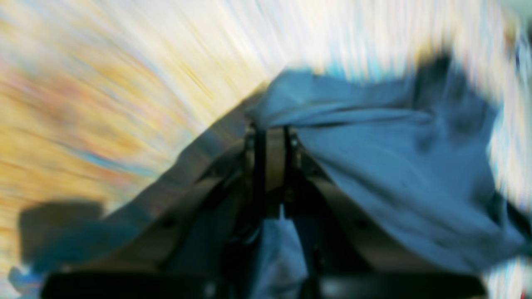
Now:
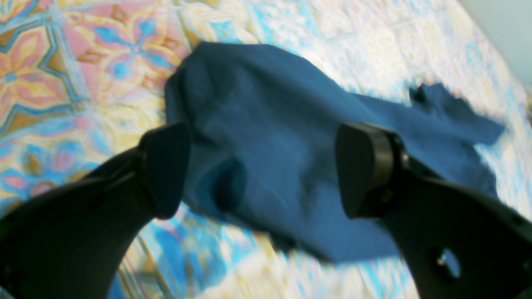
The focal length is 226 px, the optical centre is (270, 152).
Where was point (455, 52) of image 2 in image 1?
out of view
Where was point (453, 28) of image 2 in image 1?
out of view
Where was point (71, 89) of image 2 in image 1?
out of view
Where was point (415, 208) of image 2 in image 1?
on the gripper
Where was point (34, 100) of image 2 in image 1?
out of view
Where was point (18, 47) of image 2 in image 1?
out of view
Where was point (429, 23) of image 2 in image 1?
out of view
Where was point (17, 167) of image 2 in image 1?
out of view
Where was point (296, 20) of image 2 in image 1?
out of view
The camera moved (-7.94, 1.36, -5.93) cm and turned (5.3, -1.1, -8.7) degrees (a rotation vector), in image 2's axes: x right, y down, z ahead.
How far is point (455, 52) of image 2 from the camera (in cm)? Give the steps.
Match in image 1: out of view, so can't triangulate
Depth ≈ 48.6 cm
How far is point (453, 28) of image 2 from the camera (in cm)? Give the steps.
Match in image 1: out of view, so can't triangulate
Depth ≈ 49.2 cm
